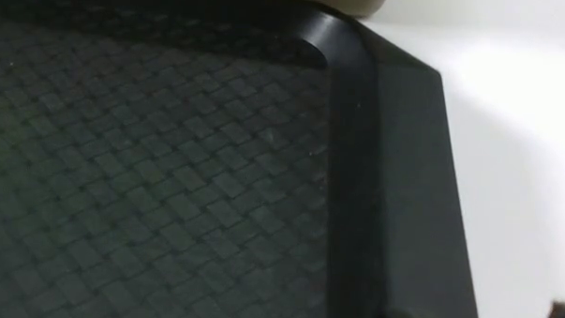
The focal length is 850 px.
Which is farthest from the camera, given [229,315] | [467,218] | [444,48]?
[444,48]

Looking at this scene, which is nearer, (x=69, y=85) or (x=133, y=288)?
(x=133, y=288)

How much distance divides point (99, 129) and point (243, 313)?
0.100 meters

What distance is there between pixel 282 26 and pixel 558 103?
0.126 meters

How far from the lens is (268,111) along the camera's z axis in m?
0.352

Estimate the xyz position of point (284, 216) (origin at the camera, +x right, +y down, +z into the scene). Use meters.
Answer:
(0.001, 0.021, 0.309)

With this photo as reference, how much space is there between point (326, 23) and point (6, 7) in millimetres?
146

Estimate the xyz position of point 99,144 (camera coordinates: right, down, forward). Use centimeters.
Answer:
(-7.0, -0.5, 32.0)

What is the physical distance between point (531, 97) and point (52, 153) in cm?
21.4

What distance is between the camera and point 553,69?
0.413 m

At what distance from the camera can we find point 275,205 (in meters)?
0.312

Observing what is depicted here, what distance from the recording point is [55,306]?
262mm

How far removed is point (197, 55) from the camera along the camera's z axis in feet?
1.222

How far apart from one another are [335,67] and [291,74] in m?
0.019

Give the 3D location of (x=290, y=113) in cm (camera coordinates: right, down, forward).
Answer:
(0.3, -1.9, 35.3)

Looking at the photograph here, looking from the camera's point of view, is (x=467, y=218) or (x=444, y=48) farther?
(x=444, y=48)

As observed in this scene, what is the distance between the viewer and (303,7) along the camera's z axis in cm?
39.0

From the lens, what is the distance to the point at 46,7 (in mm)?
382

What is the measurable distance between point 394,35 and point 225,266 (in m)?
0.177

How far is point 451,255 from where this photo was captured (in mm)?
263

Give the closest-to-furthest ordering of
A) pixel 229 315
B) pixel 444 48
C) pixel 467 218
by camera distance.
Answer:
pixel 229 315 < pixel 467 218 < pixel 444 48

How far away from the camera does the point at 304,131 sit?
34.6 centimetres

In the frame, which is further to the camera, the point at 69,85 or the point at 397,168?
the point at 69,85
